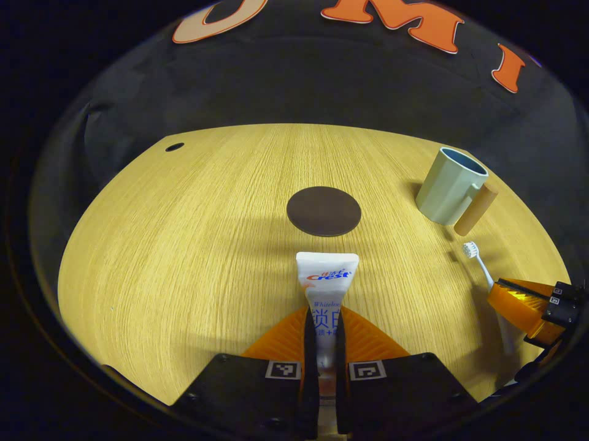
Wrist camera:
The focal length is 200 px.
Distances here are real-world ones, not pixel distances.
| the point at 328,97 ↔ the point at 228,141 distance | 30 centimetres |
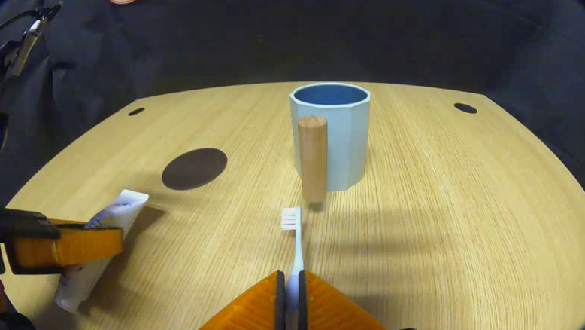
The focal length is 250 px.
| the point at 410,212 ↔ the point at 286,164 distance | 16 centimetres |
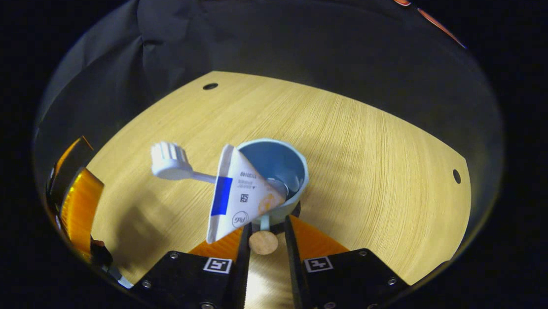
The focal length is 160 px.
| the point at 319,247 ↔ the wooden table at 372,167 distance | 23 centimetres |
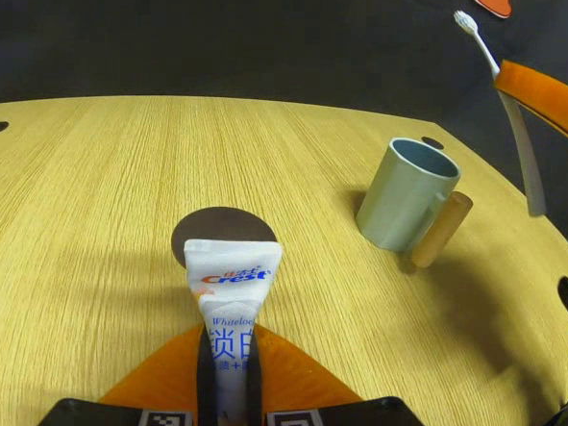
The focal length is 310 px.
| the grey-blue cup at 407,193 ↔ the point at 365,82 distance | 45 centimetres |
